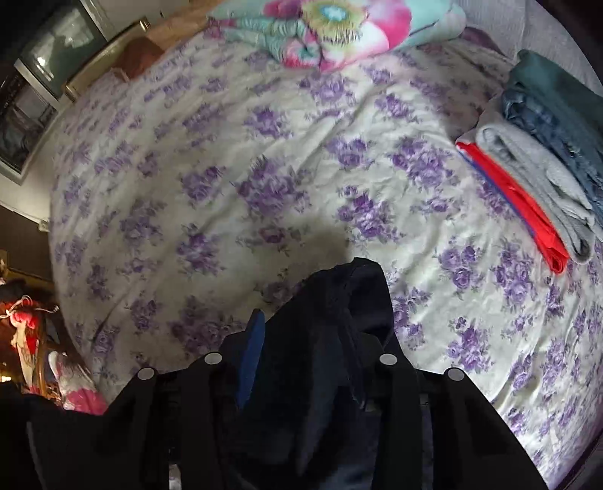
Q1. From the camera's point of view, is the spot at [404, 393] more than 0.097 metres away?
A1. no

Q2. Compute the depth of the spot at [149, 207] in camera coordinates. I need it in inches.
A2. The spot at [149, 207] has a depth from the camera of 9.1 inches.

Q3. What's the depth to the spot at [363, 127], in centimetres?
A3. From the viewpoint of this photo, the spot at [363, 127] is 22.9 centimetres away.

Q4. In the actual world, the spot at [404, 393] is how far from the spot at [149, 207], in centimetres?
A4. The real-world distance between the spot at [404, 393] and the spot at [149, 207] is approximately 29.4 centimetres.

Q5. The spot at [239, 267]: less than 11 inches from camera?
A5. yes

